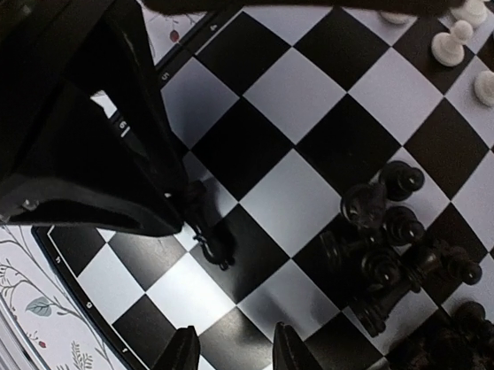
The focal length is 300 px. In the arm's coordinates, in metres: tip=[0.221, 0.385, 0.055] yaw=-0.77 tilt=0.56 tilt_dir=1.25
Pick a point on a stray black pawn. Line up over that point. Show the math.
Stray black pawn: at (404, 230)
Where the gripper would land: (251, 311)
Error right in the image ≈ 0.057 m
Error up in the image ≈ 0.036 m
Image right, in the arm's axes = (cos(yaw), sin(yaw)) = (cos(-0.77), sin(-0.77)) = (0.718, -0.696)
Image up, in the arm's axes = (-sin(yaw), cos(yaw)) = (0.696, 0.718)
Move = error right × image right + error up × image up = 0.057 × (0.718, -0.696) + 0.036 × (0.696, 0.718) = (0.066, -0.014) m
Goal = tip + move = (0.221, 0.385) + (0.066, -0.014) = (0.287, 0.371) m
Length of the move = √(0.066² + (-0.014)²) = 0.067 m
Already lined up (within 0.02 m)? 0.067 ≥ 0.02, so no
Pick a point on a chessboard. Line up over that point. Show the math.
Chessboard: at (292, 103)
Where the gripper would land: (251, 311)
Error right in the image ≈ 0.019 m
Error up in the image ≈ 0.088 m
Image right, in the arm's axes = (cos(yaw), sin(yaw)) = (cos(-0.77), sin(-0.77)) = (0.718, -0.696)
Image up, in the arm's axes = (-sin(yaw), cos(yaw)) = (0.696, 0.718)
Move = error right × image right + error up × image up = 0.019 × (0.718, -0.696) + 0.088 × (0.696, 0.718) = (0.075, 0.050) m
Goal = tip + move = (0.221, 0.385) + (0.075, 0.050) = (0.296, 0.435) m
Length of the move = √(0.075² + 0.050²) = 0.090 m
Already lined up (within 0.02 m)? 0.090 ≥ 0.02, so no
